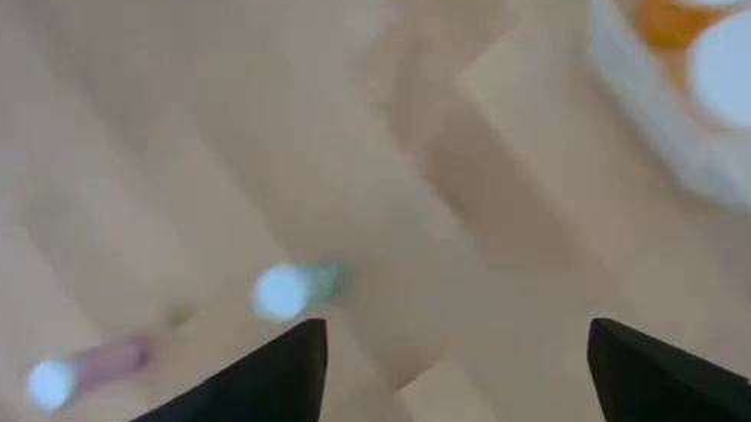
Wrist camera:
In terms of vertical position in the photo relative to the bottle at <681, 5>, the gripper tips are further down.
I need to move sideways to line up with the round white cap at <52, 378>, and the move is 206 mm left.
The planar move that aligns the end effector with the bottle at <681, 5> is 97 mm right and 80 mm up.
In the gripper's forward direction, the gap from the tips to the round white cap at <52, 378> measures 127 mm.
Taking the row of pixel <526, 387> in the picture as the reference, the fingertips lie above it.
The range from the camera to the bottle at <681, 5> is 196 mm.
